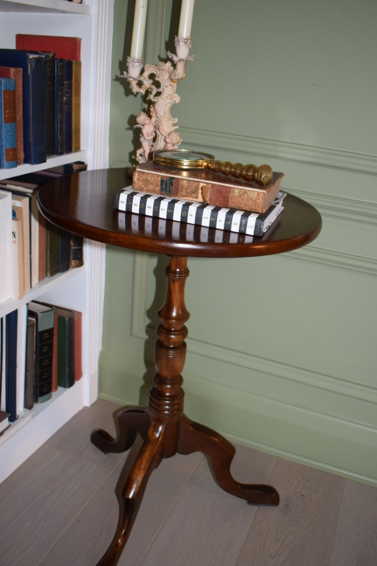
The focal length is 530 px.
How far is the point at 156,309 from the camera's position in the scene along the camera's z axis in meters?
1.79

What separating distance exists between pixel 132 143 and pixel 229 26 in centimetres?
44

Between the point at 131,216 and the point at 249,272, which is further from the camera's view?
the point at 249,272

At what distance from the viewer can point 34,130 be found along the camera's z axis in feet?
4.35

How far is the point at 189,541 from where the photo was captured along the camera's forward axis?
1403mm

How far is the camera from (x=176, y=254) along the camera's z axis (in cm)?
96

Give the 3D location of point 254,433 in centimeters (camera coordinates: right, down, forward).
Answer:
(22, 50, 176)

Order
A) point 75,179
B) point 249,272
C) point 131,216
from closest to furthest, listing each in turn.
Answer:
1. point 131,216
2. point 75,179
3. point 249,272

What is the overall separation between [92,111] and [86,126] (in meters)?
0.05

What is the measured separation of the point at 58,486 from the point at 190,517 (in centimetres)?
39

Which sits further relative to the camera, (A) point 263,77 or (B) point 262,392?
(B) point 262,392

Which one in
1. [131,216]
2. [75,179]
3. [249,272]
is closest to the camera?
[131,216]

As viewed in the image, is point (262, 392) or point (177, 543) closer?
point (177, 543)

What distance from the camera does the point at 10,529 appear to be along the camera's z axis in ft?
4.52

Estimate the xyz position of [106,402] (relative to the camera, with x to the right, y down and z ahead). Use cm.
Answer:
(-30, 44, 194)

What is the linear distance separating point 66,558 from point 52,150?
3.49 ft

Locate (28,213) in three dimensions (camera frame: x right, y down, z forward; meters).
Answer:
(-0.43, -0.19, 1.42)

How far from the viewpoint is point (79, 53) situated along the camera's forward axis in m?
1.49

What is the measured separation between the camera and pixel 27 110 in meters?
1.30

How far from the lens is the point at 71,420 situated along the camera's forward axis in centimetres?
183

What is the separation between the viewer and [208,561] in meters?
1.35

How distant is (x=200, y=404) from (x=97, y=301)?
0.50m

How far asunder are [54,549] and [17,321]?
1.99 ft
